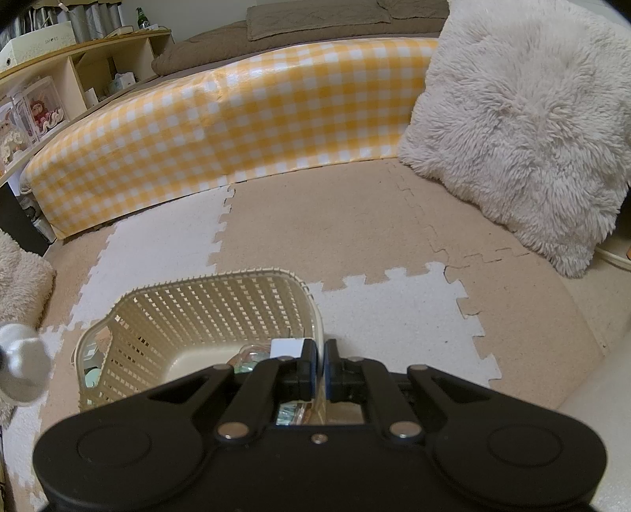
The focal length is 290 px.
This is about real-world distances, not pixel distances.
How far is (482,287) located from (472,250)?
58 mm

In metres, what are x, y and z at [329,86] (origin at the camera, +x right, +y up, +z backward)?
(0.012, 0.292, -0.393)

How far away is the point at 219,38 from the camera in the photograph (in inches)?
42.75

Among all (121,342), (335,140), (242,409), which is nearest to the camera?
(242,409)

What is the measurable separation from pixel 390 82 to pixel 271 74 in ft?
0.624

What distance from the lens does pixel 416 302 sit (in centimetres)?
29.1

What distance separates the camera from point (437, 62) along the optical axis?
334 millimetres

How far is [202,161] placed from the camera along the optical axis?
476 millimetres

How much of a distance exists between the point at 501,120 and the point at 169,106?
0.489 m

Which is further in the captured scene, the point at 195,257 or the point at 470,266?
the point at 195,257

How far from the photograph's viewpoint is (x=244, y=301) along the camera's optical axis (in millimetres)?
241

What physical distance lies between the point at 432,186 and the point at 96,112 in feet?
2.749

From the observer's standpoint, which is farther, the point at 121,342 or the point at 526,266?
the point at 526,266

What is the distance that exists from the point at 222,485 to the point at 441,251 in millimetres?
342

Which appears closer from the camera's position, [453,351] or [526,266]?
[453,351]

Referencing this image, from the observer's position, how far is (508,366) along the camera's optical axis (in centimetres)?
22.3

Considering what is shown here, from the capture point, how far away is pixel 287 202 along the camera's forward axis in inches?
17.76

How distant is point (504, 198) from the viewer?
12.01 inches

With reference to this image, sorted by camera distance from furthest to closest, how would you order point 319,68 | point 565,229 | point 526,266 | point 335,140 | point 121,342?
point 335,140 > point 319,68 > point 526,266 > point 565,229 > point 121,342

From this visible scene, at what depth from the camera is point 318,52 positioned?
36.6 cm

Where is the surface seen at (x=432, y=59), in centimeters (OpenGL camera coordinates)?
(17.3, 33.3, -34.4)

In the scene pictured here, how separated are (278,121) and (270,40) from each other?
3.706 feet

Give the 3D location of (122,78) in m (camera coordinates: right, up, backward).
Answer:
(-0.957, 0.934, -0.921)
